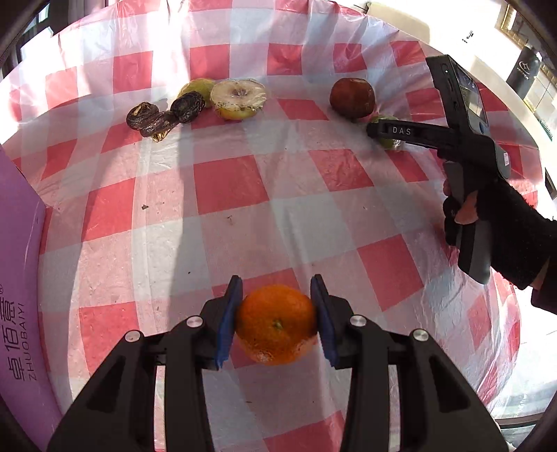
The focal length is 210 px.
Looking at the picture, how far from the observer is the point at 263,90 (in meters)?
0.20

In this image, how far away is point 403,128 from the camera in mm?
160

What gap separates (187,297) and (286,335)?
2.87 inches

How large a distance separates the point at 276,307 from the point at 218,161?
0.14 metres

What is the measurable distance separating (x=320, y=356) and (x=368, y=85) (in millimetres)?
304

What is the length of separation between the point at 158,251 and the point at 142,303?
0.130ft

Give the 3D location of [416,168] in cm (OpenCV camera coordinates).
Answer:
(19.0, -8.4, 24.1)

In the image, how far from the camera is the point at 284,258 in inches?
5.92

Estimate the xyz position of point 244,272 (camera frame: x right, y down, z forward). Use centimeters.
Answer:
(-2.2, 2.9, 14.1)

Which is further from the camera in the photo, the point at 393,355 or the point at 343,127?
the point at 343,127

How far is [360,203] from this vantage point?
0.19m

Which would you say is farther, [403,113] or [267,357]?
[403,113]

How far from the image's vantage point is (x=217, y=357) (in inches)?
2.58

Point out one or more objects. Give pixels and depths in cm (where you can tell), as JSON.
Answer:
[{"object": "greenish fruit", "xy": [197, 89], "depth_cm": 20.0}, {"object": "purple box", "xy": [21, 296]}, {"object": "red-white cloth", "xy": [279, 209], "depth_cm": 16.9}]

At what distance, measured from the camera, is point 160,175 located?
0.17m

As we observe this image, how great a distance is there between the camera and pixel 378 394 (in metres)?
0.04

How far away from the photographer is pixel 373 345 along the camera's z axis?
0.06 m
